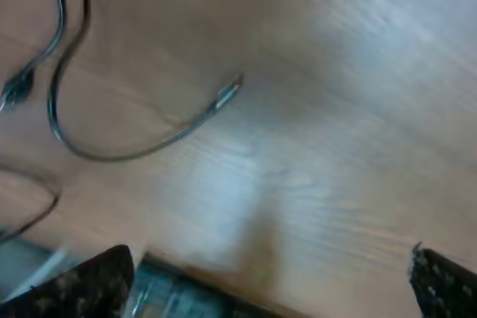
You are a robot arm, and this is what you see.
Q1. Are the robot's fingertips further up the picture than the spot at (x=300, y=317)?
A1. yes

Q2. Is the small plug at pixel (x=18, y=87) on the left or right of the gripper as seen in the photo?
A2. left

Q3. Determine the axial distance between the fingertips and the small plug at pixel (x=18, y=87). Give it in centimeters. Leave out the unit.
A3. 20.7

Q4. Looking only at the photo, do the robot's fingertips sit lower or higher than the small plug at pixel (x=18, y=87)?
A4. lower

